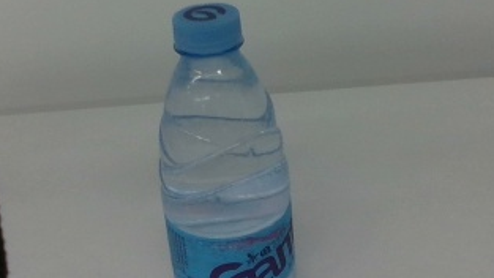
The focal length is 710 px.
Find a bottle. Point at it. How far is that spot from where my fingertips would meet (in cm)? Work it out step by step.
Where the fingertips would meet: pixel (270, 231), depth ≈ 11.9 cm
Bottle: pixel (226, 187), depth ≈ 32.2 cm
Ahead = object depth − fingertip depth = 32.2 − 11.9 = 20.3 cm
Right of the fingertips ≈ -0.7 cm
Down from the fingertips ≈ 3.5 cm
Total distance = √(ahead² + right² + down²) = √(20.3² + (-0.7)² + 3.5²) = 20.6 cm
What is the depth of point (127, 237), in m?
0.441
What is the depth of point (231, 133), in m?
0.317
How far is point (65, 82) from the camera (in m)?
0.648
